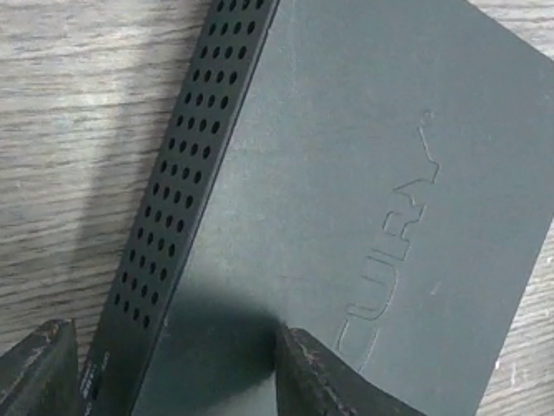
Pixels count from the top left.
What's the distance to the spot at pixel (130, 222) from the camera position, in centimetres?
15 cm
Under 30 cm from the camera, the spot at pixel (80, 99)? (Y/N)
Y
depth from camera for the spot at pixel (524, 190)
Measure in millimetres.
182 mm
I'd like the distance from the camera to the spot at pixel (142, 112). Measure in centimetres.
15 cm
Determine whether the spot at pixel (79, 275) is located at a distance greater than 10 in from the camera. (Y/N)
N
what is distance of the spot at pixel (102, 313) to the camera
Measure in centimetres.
15 cm
